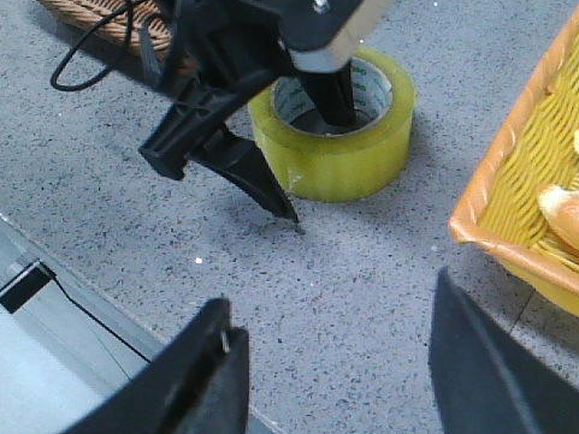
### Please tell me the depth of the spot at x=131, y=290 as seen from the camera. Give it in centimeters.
36.7 centimeters

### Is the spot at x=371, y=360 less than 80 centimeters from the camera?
yep

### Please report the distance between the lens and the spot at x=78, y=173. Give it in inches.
16.8 inches

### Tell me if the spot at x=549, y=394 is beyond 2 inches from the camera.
yep

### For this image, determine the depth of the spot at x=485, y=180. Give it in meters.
0.301 meters

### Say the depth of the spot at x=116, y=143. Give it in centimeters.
44.1 centimeters

